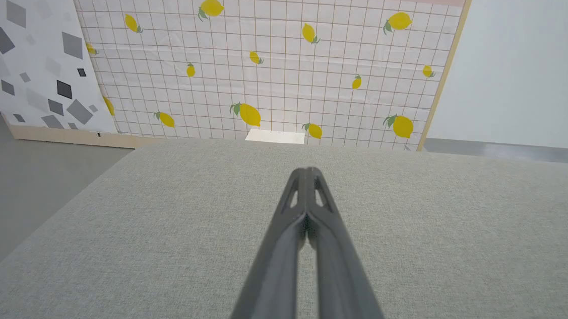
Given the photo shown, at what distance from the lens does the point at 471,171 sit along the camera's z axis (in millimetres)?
392

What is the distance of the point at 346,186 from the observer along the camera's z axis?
35.3 centimetres

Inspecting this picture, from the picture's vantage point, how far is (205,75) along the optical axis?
3.013 ft

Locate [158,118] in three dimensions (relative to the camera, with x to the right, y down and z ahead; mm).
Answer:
(-522, -169, 1044)

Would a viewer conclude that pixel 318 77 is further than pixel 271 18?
Yes

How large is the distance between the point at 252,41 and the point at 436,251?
2.672 ft

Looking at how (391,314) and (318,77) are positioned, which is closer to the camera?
(391,314)

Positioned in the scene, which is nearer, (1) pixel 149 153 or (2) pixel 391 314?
(2) pixel 391 314

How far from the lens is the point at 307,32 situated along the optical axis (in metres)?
0.807

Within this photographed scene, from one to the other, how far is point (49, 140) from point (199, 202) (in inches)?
52.13

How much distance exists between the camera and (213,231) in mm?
285

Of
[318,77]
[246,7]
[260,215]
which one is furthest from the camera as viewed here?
[318,77]

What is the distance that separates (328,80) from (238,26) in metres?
0.352

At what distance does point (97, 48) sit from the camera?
902 mm

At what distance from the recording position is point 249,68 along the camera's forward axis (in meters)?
0.889

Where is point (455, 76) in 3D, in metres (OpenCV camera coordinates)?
(0.698, -0.340, 0.965)

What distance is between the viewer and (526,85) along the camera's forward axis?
948 mm

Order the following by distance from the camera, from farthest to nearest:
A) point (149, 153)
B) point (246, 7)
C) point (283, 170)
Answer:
point (246, 7) > point (149, 153) > point (283, 170)

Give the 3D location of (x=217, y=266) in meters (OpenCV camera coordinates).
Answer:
(-0.065, 0.105, 0.246)

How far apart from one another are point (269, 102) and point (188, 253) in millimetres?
760

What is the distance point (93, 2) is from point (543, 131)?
1.889m

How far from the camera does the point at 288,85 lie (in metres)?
0.906

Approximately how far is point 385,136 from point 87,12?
1154 mm
